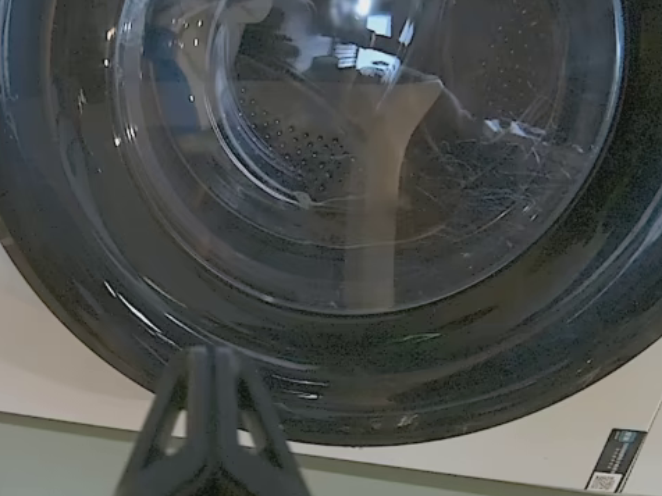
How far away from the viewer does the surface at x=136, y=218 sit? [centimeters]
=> roughly 45.3 centimeters
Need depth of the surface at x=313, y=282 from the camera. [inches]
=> roughly 19.2 inches
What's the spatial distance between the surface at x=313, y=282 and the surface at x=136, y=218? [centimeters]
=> roughly 13.1 centimeters
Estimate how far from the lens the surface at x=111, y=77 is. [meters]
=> roughly 0.428 meters
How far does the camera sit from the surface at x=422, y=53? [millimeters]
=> roughly 429 millimeters
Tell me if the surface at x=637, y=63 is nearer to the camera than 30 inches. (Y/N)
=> Y
